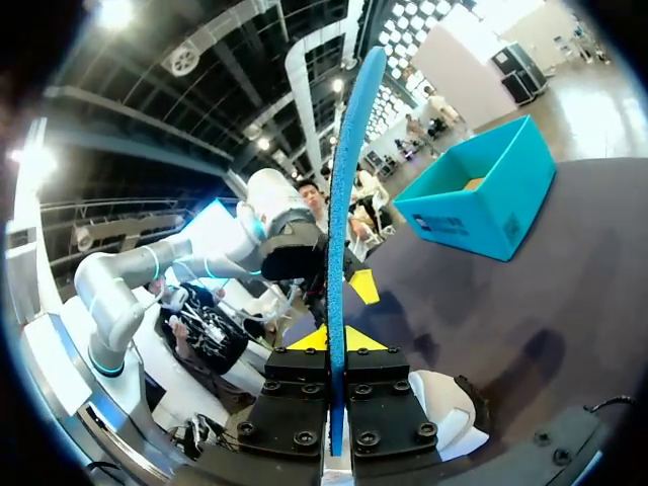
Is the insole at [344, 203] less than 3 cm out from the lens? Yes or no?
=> no
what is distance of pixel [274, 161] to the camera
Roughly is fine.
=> 705 cm
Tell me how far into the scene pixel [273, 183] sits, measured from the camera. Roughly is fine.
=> 40 cm
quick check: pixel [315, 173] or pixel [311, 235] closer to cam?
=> pixel [311, 235]
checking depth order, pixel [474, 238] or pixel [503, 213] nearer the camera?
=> pixel [503, 213]
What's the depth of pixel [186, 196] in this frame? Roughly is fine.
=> 505 cm
